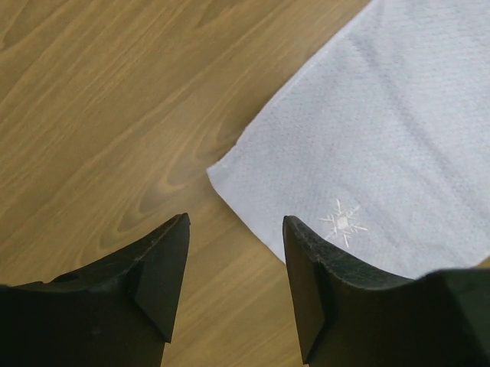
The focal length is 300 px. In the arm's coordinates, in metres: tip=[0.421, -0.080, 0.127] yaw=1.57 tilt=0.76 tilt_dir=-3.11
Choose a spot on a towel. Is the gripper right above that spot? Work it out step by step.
Towel: at (368, 148)
Going straight down, the gripper lands at: (243, 189)
Error right in the picture ≈ 0.105 m
Error up in the picture ≈ 0.035 m
Picture right, in the arm's axes = (cos(yaw), sin(yaw)) = (cos(1.57), sin(1.57)) = (0.001, 1.000)
Picture up, in the arm's axes = (-sin(yaw), cos(yaw)) = (-1.000, 0.001)
Move = error right × picture right + error up × picture up = 0.105 × (0.001, 1.000) + 0.035 × (-1.000, 0.001) = (-0.035, 0.105) m
New position = tip + move = (0.421, -0.080) + (-0.035, 0.105) = (0.386, 0.025) m
Distance to move = √((-0.035)² + 0.105²) = 0.111 m
Lined up (within 0.02 m)? 0.111 ≥ 0.02, so no
